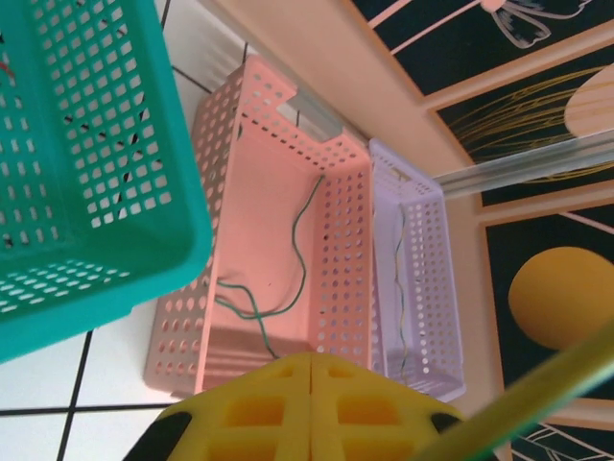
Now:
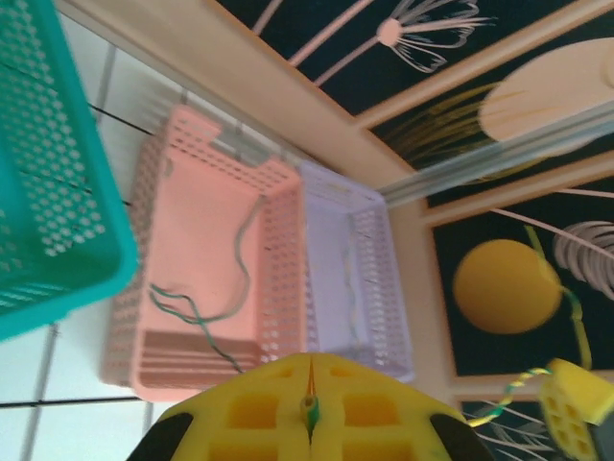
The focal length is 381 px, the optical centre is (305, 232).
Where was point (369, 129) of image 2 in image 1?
[438, 110]
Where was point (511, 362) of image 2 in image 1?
hidden
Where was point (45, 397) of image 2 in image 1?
[81, 402]
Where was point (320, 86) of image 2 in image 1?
[396, 56]
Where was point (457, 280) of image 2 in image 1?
[512, 287]
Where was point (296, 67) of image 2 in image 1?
[375, 30]
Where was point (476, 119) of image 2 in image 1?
[561, 109]
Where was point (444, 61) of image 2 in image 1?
[547, 36]
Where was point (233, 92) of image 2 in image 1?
[295, 55]
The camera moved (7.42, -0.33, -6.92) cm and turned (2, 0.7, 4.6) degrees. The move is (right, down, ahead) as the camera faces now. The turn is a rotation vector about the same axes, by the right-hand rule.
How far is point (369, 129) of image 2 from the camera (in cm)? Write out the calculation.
Same point in image 1: (438, 110)
Lens distortion: small
Without the rotation = (438, 110) rotated by (-2, -0.7, -4.6) degrees = (422, 115)
Shift in x = 422 - 369 = 53 px
Pixels from centre = 422 - 305 = 117 px
Depth = (focal length · move right - pixels from centre · move ahead) / shift = (381 · 7.42 - 117 · (-6.92)) / 53 = (2827.02 - (-809.64)) / 53 = 3636.66 / 53 = 68.6 cm
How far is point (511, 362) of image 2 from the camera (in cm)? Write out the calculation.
Same point in image 1: hidden, so can't triangulate
Depth by eye ≈ 66.6 cm
